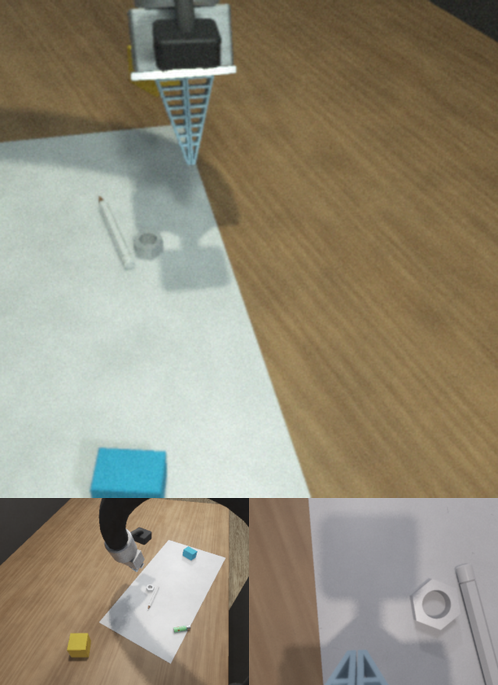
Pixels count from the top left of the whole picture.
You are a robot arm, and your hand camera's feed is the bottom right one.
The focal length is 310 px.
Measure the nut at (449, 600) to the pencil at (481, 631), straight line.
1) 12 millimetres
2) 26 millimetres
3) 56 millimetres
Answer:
2
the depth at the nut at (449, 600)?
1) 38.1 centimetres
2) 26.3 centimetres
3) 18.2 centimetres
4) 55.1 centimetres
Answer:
3
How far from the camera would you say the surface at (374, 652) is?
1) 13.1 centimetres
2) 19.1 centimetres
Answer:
2
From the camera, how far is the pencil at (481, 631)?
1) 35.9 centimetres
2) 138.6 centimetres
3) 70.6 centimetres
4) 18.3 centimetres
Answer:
4
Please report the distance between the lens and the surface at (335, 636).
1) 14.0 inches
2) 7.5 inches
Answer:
2
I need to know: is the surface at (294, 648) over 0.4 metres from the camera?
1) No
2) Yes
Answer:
1
